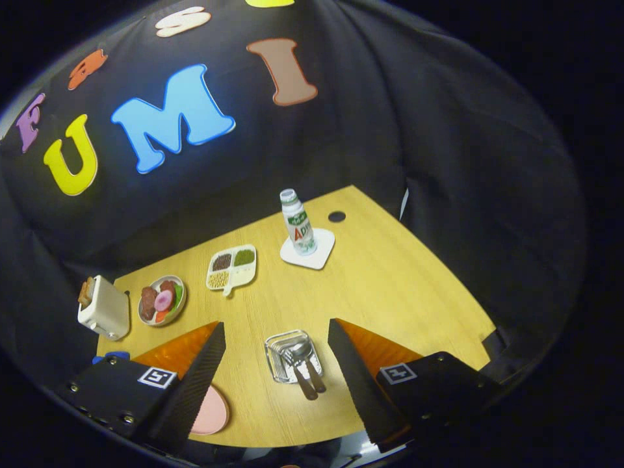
**How far is it from the surface at (x=331, y=225) over to the wooden table at (x=389, y=292)?**
My estimate is 29.7cm.

**How far back from the lens is the wooden table at (x=389, y=292)?**
I'd say 42.8cm.

**Tell me the distance from the viewpoint to the bottle at (x=298, y=221).**
Its depth is about 49.6cm.

**What distance separates the white toaster at (x=103, y=307) from the camera?**
The white toaster at (x=103, y=307) sits about 36.2cm away.

**Quick check: how far is the divided snack tray at (x=231, y=266) from the white coaster at (x=319, y=257)?**
25.5cm

**In this picture, how far from the camera is the divided snack tray at (x=231, y=266)?**
It's 57.6cm away.

**closest to cam between the white coaster at (x=319, y=257) and the surface at (x=440, y=279)?**
That would be the surface at (x=440, y=279).

**How much is the distance from the bottle at (x=298, y=221) to the surface at (x=309, y=130)?**
That's roughly 34.1cm.

